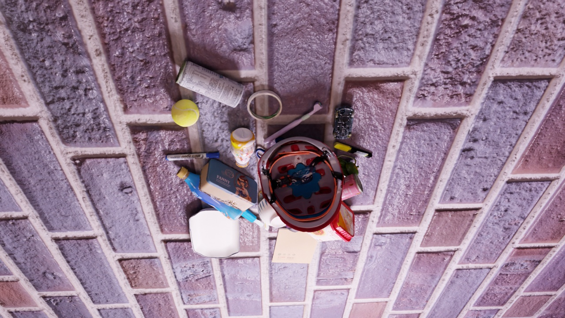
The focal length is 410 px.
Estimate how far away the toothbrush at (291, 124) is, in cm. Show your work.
Edges: (264, 144), (321, 103)
Physical size across the view ≈ 17.9 cm
Size in pixels = sqrt((321 - 264)^2 + (144 - 103)^2) = 70 px
Distance from the camera = focal length * physical size / size in pixels = 410 * 17.9 / 70 = 104.8 cm
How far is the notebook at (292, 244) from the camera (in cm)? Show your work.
Edges: (274, 245), (316, 245)
Physical size across the view ≈ 14.9 cm
Size in pixels = 316 - 274 = 42 px
Distance from the camera = focal length * physical size / size in pixels = 410 * 14.9 / 42 = 145.5 cm
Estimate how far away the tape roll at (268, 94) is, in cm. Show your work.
Edges: (246, 105), (282, 105)
Physical size across the view ≈ 8.7 cm
Size in pixels = 282 - 246 = 36 px
Distance from the camera = focal length * physical size / size in pixels = 410 * 8.7 / 36 = 99.1 cm
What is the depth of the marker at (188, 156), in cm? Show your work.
Edges: (164, 158), (219, 154)
Physical size across the view ≈ 15.0 cm
Size in pixels = sqrt((219 - 164)^2 + (158 - 154)^2) = 55 px
Distance from the camera = focal length * physical size / size in pixels = 410 * 15.0 / 55 = 111.8 cm
